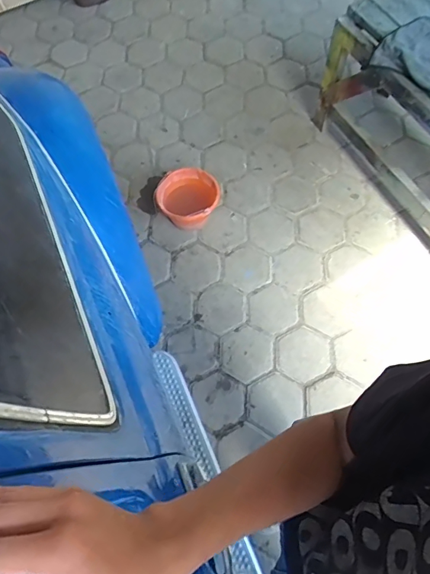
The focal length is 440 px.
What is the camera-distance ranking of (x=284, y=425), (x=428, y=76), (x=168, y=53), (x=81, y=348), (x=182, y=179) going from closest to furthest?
(x=81, y=348) → (x=428, y=76) → (x=284, y=425) → (x=182, y=179) → (x=168, y=53)

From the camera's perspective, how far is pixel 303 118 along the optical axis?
2.00m

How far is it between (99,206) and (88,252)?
250mm

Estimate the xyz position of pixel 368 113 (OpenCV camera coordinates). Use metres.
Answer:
(0.646, -0.731, 1.840)

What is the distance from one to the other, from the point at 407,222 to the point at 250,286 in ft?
2.10

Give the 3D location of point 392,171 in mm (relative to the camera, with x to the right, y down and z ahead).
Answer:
(682, -444, 1671)

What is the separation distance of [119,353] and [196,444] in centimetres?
60.4

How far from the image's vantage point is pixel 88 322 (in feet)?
2.16

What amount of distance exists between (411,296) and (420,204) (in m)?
0.33

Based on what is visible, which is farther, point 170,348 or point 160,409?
point 170,348

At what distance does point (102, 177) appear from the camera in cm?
108.8

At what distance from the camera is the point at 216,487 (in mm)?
366

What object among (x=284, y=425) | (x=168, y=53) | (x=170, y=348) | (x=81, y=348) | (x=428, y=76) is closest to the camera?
(x=81, y=348)

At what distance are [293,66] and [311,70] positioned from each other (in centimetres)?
14.4

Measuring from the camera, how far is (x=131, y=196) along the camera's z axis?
1931mm

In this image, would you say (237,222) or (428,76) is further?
(237,222)

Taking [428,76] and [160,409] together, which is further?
[428,76]

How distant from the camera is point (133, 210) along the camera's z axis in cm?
186.3

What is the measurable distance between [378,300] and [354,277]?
124mm

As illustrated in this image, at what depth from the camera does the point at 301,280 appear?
1.68 meters

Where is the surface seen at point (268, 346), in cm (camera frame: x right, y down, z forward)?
(19.2, 21.4, 158.3)

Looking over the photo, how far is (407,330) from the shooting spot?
5.105 feet

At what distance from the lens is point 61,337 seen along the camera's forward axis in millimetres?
570
